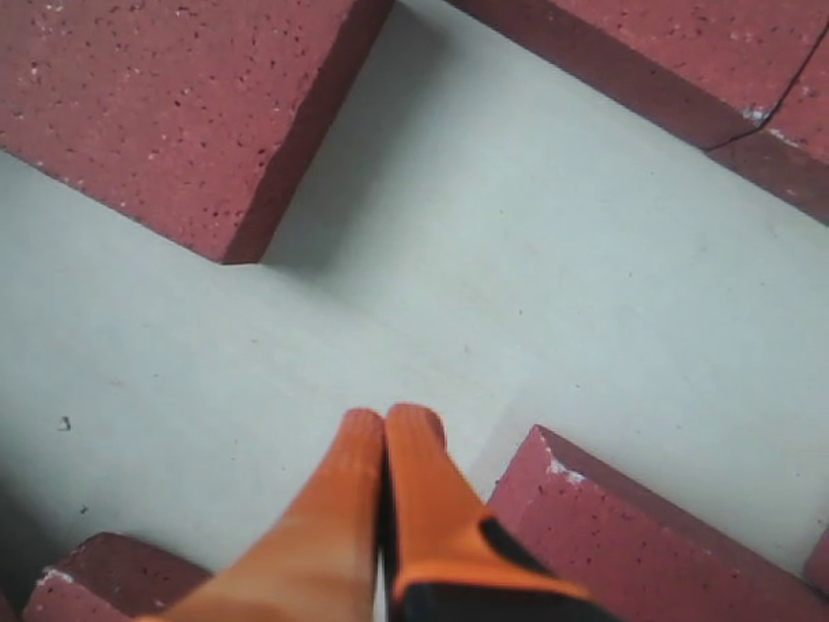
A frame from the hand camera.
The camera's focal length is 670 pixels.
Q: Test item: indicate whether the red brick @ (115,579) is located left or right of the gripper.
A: Left, as far as I can tell.
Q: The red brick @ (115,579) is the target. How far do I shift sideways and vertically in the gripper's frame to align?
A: Shift 9.7 cm to the left and 11.4 cm down.
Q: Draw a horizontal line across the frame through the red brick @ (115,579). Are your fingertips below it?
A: No.
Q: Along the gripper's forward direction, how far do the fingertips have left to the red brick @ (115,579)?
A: Something like 9.0 cm.
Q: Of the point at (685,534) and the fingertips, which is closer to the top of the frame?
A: The fingertips are nearer the top of the frame than the point at (685,534).
